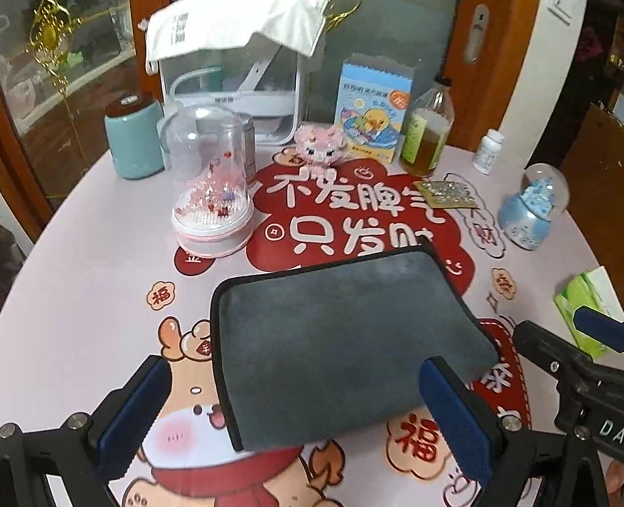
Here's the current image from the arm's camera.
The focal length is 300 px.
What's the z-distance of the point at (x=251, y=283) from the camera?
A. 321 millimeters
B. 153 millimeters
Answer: A
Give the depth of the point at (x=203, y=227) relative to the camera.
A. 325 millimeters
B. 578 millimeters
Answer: A
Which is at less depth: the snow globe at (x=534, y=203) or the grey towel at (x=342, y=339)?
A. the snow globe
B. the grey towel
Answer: B
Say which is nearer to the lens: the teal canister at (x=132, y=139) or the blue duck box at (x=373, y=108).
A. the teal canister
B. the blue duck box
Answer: A
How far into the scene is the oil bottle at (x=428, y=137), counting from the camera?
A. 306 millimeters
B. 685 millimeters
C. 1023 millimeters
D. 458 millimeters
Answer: D
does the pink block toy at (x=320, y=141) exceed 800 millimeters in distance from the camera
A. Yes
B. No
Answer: B
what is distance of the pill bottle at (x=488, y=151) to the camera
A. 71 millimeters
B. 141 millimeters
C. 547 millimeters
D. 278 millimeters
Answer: C
